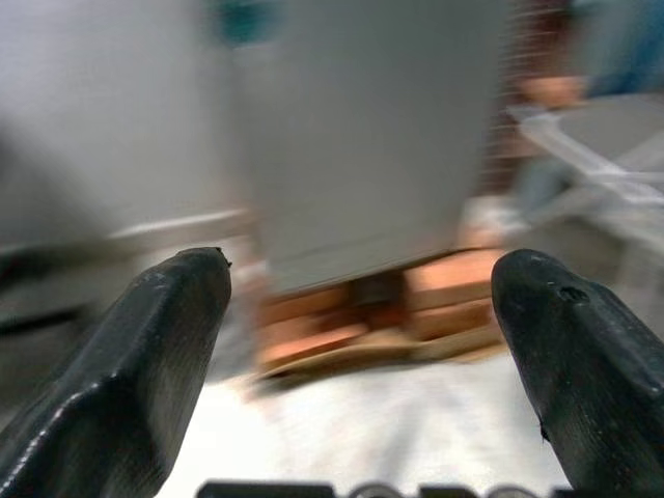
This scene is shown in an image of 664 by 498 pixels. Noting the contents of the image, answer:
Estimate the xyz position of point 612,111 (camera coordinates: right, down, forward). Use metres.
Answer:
(0.627, -0.308, 0.950)

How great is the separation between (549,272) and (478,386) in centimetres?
89.7

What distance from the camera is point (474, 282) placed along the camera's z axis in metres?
0.87

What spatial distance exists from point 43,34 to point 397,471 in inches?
44.12

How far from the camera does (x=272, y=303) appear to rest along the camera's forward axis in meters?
0.91

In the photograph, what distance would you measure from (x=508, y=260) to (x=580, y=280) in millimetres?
23

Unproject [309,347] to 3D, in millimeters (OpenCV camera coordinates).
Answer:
(-56, 213, 903)

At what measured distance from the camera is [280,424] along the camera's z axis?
0.85 m

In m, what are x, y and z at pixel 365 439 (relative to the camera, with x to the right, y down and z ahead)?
(0.059, 0.377, 0.826)

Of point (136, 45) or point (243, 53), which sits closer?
point (243, 53)

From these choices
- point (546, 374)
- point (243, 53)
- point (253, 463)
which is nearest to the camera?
point (546, 374)

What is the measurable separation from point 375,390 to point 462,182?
465 mm

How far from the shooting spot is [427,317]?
2.935 feet

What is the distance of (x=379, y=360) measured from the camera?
3.083ft

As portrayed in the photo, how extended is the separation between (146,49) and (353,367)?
0.83m

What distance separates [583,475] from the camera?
7.1cm

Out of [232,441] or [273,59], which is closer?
[273,59]

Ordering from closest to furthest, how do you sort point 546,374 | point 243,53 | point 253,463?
point 546,374, point 243,53, point 253,463

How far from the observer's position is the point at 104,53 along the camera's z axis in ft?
2.96

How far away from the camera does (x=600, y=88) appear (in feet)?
3.31

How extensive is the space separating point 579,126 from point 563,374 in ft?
3.31

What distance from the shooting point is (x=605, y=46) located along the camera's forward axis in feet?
3.07

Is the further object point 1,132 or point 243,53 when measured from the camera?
point 1,132
